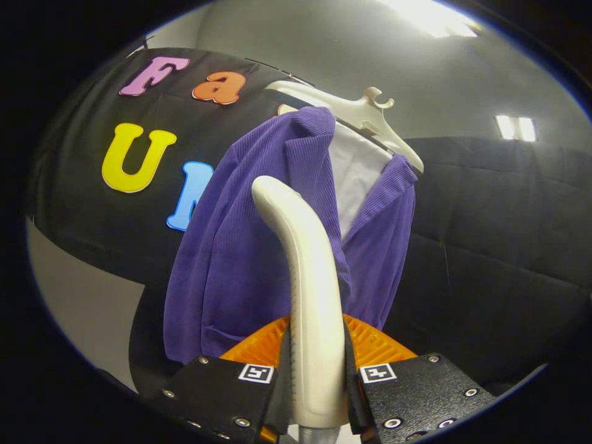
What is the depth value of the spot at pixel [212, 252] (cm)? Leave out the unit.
22.5
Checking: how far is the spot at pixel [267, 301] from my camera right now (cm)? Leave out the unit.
25.3
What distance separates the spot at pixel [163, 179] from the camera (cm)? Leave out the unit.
63.1
